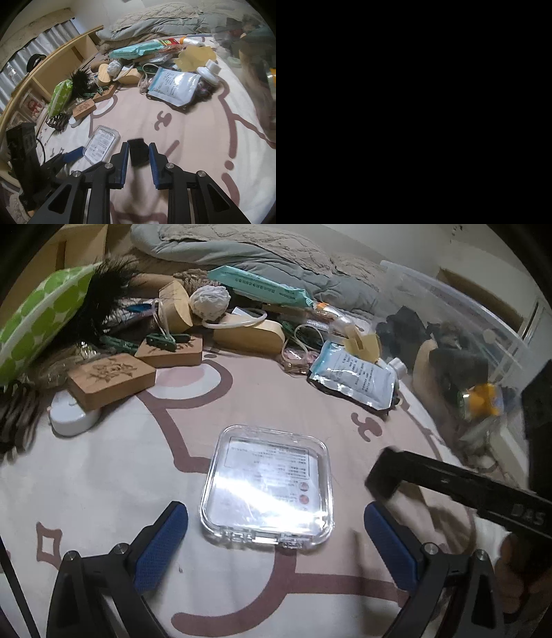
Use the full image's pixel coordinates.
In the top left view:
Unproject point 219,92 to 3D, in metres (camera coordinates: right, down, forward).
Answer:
(0.145, -0.048, 0.146)

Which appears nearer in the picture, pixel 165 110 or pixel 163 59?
pixel 165 110

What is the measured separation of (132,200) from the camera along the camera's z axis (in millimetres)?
102

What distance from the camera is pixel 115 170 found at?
0.077 m

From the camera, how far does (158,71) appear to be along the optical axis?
0.683 feet

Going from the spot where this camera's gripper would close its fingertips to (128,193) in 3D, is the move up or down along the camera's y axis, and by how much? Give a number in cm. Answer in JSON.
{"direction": "down", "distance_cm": 5.8}

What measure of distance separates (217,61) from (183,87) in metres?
0.170

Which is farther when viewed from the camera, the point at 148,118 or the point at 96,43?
the point at 96,43

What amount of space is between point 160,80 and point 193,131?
4.64 inches

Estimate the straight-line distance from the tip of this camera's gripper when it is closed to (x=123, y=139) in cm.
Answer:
5.1

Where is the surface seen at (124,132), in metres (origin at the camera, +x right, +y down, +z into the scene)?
(-0.026, 0.023, 0.182)

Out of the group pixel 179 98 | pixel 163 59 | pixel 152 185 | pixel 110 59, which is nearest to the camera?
pixel 152 185

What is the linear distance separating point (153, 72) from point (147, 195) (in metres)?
0.237

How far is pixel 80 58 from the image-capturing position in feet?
3.121

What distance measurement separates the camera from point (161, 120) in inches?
6.47

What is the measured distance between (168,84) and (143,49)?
4.53 inches

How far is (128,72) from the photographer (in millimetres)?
252

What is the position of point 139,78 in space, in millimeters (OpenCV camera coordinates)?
(2, -96, 243)

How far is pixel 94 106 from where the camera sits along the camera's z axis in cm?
28.1

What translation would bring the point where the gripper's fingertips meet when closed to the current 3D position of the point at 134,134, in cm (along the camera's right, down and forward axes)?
(-0.9, -1.1, 4.0)

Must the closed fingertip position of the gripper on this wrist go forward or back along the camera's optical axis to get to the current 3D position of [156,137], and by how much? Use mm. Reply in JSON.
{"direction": "forward", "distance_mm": 20}

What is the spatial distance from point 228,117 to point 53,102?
421 mm

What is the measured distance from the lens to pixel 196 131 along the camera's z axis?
128 mm

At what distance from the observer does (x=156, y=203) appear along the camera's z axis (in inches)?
3.58

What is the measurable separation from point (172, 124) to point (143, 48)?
0.187 meters

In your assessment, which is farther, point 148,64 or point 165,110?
point 148,64

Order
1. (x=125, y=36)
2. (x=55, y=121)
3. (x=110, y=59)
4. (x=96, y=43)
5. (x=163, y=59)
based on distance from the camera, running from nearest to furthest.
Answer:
(x=163, y=59) → (x=55, y=121) → (x=110, y=59) → (x=125, y=36) → (x=96, y=43)
